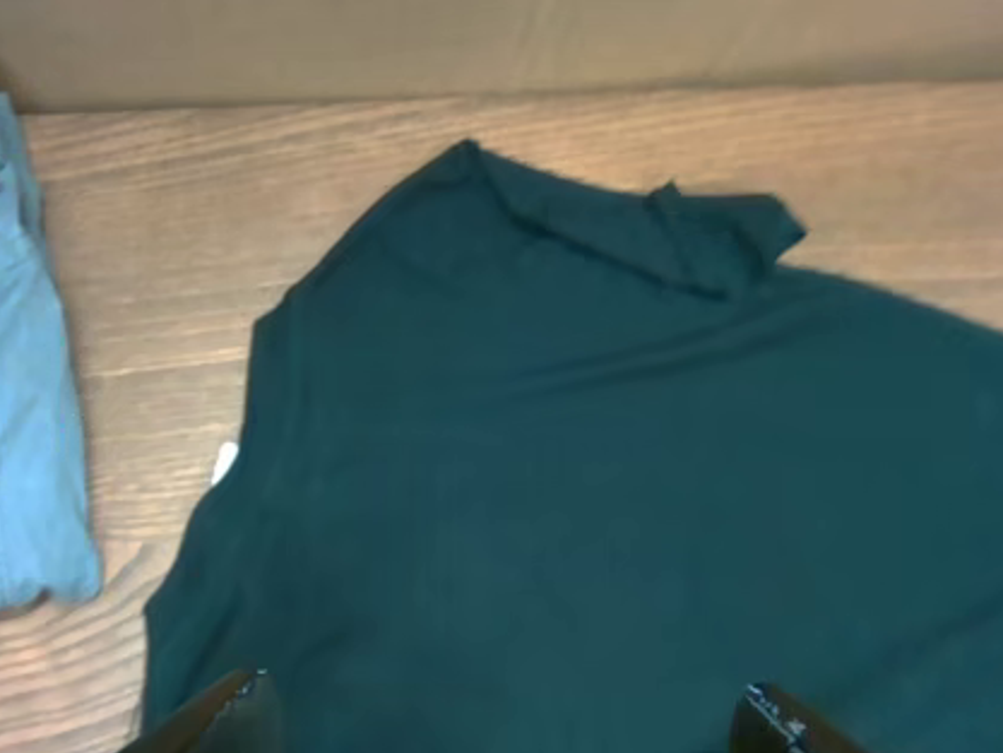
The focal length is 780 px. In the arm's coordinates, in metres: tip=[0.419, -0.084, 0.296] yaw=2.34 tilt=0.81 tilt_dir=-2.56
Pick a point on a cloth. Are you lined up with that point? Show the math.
Cloth: pixel (643, 472)
Spot straight below the gripper: (385, 710)
Offset right in the picture ≈ 0.136 m
Offset up in the picture ≈ 0.127 m
Picture right, in the arm's axes = (cos(yaw), sin(yaw)) = (cos(2.34), sin(2.34)) = (-0.696, 0.718)
Picture up, in the arm's axes = (-sin(yaw), cos(yaw)) = (-0.718, -0.696)
Move = offset right * picture right + offset up * picture up = 0.136 * (-0.696, 0.718) + 0.127 * (-0.718, -0.696) = (-0.186, 0.009) m
New position = tip + move = (0.419, -0.084) + (-0.186, 0.009) = (0.233, -0.075) m
Distance to move = sqrt((-0.186)^2 + 0.009^2) = 0.186 m
Lined up (within 0.02 m)? 0.186 >= 0.02, so no
